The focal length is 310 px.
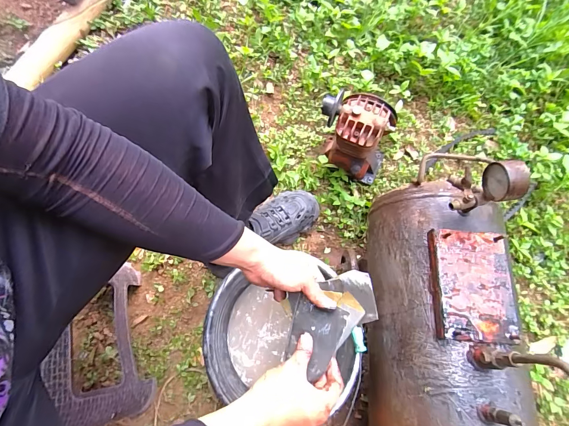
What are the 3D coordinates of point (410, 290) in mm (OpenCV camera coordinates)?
(195, 120, 485)

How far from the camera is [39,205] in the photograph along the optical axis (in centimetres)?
27.4

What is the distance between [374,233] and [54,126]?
497 mm

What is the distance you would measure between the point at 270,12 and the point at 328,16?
7.13 inches

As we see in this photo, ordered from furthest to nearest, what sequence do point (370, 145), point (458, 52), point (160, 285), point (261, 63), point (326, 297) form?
point (261, 63), point (458, 52), point (160, 285), point (370, 145), point (326, 297)

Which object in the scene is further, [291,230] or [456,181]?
[291,230]

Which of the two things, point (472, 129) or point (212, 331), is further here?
point (472, 129)

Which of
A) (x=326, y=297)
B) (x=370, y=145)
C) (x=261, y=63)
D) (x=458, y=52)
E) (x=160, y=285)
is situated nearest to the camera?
(x=326, y=297)

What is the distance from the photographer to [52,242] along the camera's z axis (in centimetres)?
32.9

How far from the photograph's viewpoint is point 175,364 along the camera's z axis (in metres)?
0.680

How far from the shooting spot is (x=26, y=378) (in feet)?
1.137

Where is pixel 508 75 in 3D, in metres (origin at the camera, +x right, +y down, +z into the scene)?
(0.581, -0.359, 0.818)

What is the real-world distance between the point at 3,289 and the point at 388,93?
2.823 ft

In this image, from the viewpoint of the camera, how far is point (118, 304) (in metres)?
0.665

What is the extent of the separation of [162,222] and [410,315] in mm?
379

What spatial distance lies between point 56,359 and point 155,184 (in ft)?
1.131

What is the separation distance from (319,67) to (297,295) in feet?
2.201

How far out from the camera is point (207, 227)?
358mm

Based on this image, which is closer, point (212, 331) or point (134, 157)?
point (134, 157)

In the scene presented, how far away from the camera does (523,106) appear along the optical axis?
2.607 feet

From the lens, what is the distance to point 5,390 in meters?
0.217

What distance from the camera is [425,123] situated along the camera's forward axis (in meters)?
0.837

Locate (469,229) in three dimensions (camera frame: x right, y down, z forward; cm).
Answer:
(28.0, 2.6, 47.6)
